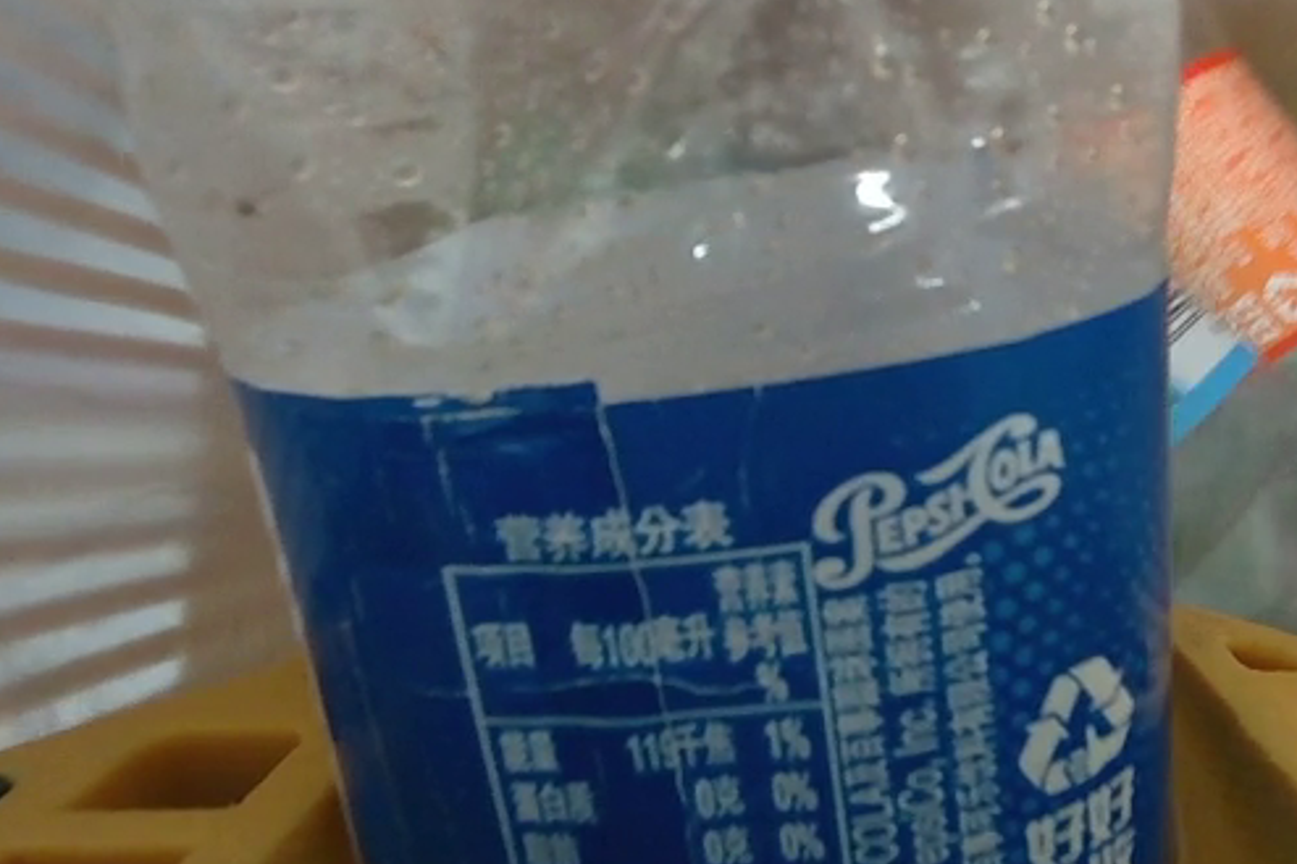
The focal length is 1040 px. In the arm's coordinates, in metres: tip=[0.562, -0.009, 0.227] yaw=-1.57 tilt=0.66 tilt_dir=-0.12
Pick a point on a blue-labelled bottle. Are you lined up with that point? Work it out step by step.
Blue-labelled bottle: at (718, 594)
Going straight down, the gripper lands at: (805, 664)
Gap right in the picture ≈ -0.008 m
Gap up in the picture ≈ 0.010 m
Picture right, in the arm's axes = (cos(yaw), sin(yaw)) = (cos(-1.57), sin(-1.57)) = (0.001, -1.000)
Picture up, in the arm's axes = (-sin(yaw), cos(yaw)) = (1.000, 0.001)
Move = gap right × picture right + gap up × picture up = -0.008 × (0.001, -1.000) + 0.010 × (1.000, 0.001) = (0.010, 0.008) m
Goal = tip + move = (0.562, -0.009) + (0.010, 0.008) = (0.572, -0.001) m
Length of the move = √(0.010² + 0.008²) = 0.013 m
Lined up (within 0.02 m)? 0.013 < 0.02, so yes
